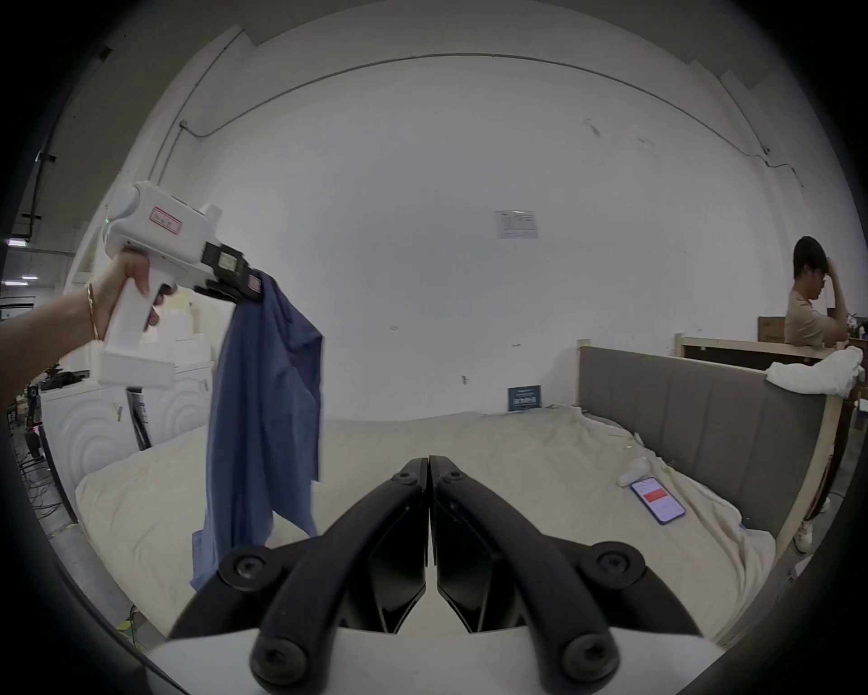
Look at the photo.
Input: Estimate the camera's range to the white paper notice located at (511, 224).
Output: 121.1 centimeters.
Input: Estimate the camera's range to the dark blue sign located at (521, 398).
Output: 126.0 centimeters.
